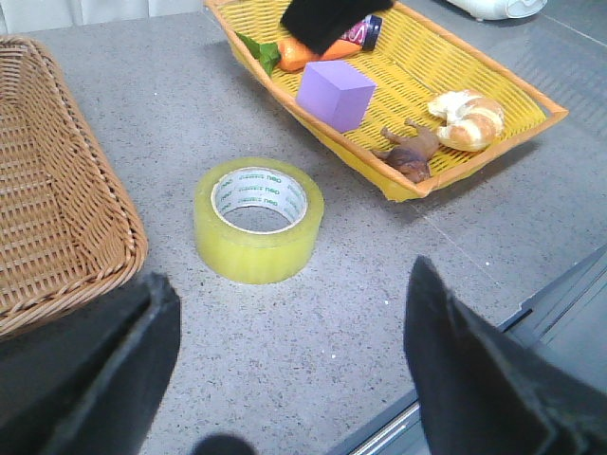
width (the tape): 0.102 metres
